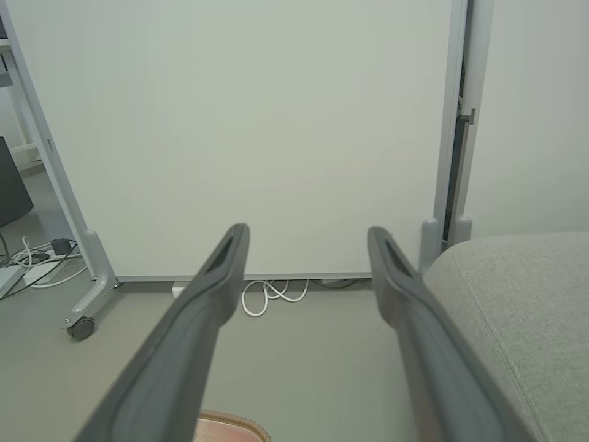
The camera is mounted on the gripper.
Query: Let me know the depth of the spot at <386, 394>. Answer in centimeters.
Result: About 59.8cm
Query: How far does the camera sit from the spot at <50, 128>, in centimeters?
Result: About 77.8cm
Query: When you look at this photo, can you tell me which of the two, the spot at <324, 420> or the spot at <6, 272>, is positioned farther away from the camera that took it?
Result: The spot at <6, 272>
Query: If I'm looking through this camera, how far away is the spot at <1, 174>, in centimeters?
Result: About 173.2cm
